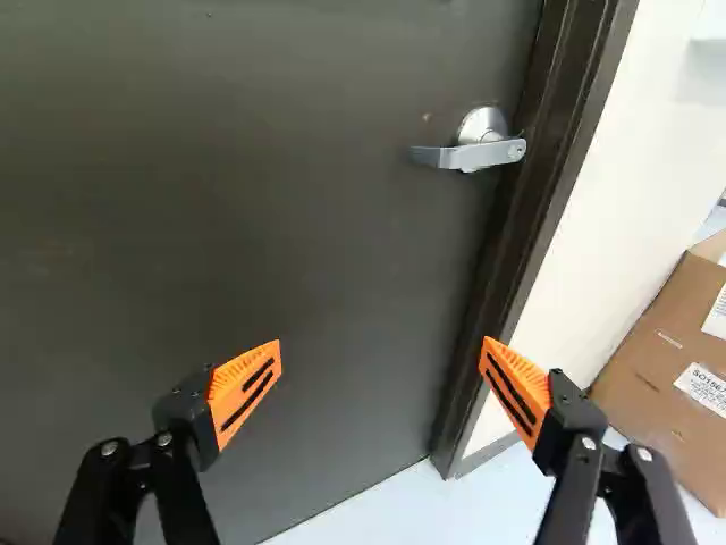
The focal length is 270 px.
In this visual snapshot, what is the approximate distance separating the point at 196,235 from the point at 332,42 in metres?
0.240

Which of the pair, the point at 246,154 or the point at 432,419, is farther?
the point at 432,419

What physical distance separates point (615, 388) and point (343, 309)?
3.721 feet

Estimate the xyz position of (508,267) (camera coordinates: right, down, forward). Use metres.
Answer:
(0.237, -0.028, 0.474)

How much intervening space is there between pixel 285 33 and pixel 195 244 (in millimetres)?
225

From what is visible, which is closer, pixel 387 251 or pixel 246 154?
pixel 246 154

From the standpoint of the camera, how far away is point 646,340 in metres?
0.871

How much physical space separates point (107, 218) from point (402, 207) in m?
0.327

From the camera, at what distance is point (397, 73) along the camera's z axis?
0.298 meters

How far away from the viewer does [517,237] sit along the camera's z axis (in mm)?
444

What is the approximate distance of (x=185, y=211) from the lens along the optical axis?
27.8 centimetres

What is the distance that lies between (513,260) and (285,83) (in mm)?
412

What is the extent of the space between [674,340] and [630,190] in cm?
66.2

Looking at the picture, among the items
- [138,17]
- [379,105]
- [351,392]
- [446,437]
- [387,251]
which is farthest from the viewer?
[446,437]

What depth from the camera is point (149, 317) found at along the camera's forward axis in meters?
0.313

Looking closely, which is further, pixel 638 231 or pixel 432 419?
pixel 432 419

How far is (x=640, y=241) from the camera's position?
0.596 meters

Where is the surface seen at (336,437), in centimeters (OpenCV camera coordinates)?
(-8.4, 34.9, 61.0)

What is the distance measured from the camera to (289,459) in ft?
1.874

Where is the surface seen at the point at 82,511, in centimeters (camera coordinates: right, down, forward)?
(-9.0, 7.0, 7.8)

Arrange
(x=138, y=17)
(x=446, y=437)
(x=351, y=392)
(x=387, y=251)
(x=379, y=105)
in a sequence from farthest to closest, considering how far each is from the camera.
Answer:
(x=446, y=437) → (x=351, y=392) → (x=387, y=251) → (x=379, y=105) → (x=138, y=17)

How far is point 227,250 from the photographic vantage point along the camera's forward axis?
0.314 m

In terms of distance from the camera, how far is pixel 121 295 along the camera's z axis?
0.951 ft
